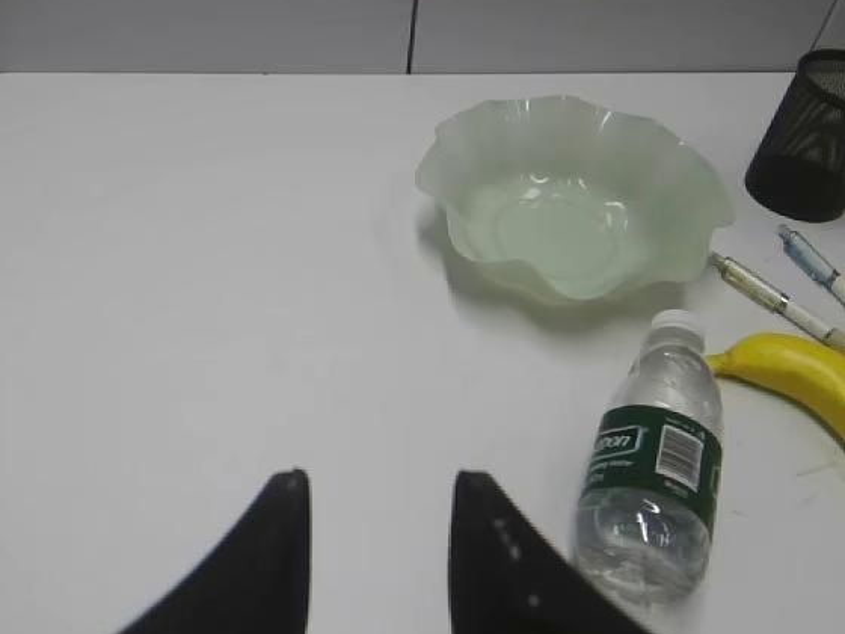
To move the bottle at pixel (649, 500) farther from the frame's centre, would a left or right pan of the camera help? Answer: left
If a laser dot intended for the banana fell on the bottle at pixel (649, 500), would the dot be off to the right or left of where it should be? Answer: left
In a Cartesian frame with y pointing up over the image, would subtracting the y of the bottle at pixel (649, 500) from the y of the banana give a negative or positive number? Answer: positive
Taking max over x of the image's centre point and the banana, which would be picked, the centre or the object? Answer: the object
